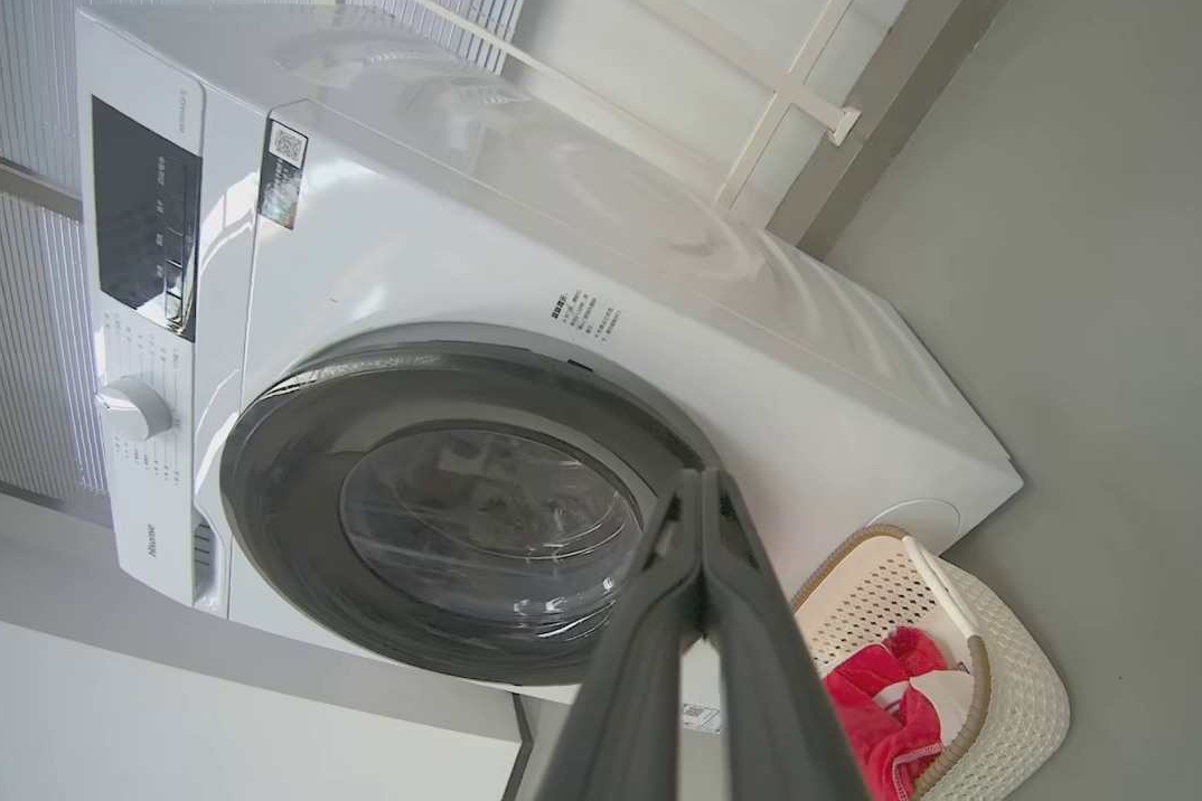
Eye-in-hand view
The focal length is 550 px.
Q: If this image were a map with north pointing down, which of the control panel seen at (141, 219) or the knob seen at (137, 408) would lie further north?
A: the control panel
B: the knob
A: B
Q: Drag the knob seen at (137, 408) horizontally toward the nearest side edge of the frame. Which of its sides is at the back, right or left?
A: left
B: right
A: B
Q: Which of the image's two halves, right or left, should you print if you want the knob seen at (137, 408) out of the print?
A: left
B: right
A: B
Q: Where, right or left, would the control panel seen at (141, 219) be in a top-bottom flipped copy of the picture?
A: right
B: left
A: B
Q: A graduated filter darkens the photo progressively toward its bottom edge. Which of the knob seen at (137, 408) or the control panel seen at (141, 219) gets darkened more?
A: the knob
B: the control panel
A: A
